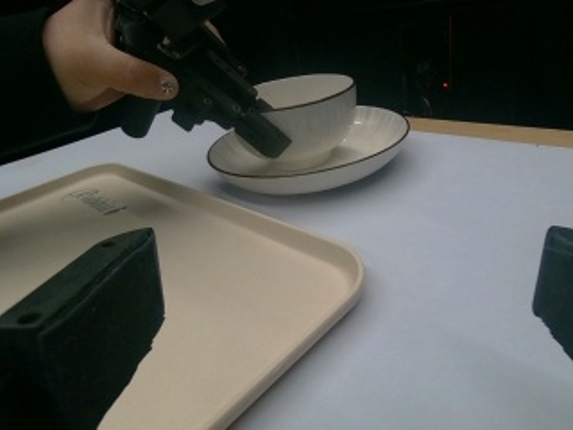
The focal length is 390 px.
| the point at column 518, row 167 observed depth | 30.0 centimeters |
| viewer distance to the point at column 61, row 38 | 26.9 centimeters |
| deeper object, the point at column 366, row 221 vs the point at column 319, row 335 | the point at column 366, row 221 |
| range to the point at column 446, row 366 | 16.0 centimeters |
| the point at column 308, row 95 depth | 38.1 centimeters |
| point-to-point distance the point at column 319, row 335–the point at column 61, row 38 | 25.7 centimeters |
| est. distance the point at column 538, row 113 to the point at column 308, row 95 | 151.9 centimeters |
